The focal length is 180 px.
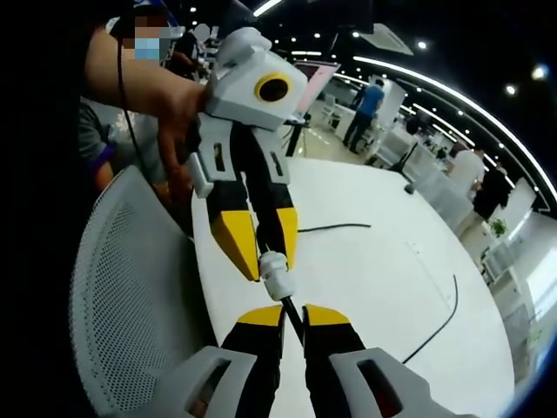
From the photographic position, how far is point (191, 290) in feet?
0.821

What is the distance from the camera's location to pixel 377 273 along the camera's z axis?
37.2 centimetres

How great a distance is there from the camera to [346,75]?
4.562m

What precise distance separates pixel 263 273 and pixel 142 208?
22.2 centimetres

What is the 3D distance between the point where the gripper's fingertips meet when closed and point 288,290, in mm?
24

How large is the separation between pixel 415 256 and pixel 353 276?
285mm

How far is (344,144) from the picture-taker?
3.558m

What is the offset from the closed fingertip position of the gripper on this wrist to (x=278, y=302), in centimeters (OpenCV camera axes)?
(-1.7, 7.7, 14.6)

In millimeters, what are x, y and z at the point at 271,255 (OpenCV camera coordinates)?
(-10, 25, 116)

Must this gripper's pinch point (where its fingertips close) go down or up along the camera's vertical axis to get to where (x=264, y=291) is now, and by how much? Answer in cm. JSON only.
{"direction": "down", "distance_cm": 6.1}

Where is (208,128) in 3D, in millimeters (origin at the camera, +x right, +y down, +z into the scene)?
(-57, -64, 115)

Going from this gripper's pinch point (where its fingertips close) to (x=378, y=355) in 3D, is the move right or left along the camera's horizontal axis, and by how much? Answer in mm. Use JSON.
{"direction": "right", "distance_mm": 29}

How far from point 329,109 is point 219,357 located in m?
4.755

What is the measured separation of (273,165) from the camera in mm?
145

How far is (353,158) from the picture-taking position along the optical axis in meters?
3.101

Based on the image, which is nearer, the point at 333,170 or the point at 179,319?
the point at 179,319

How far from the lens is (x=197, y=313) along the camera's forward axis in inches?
8.93

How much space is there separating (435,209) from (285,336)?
120.0 cm

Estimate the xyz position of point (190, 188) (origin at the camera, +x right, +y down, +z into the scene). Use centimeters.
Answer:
(-23.8, -6.7, 40.5)

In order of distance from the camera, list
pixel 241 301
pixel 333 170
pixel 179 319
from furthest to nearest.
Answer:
pixel 333 170, pixel 241 301, pixel 179 319

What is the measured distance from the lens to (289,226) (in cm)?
13.7

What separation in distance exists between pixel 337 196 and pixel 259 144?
45.3 centimetres

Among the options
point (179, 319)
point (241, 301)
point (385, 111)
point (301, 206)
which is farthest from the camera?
point (385, 111)

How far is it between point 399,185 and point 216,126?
1.018m

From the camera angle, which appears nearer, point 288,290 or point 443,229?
point 288,290

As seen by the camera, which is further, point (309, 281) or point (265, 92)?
point (309, 281)

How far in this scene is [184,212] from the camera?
0.404 meters
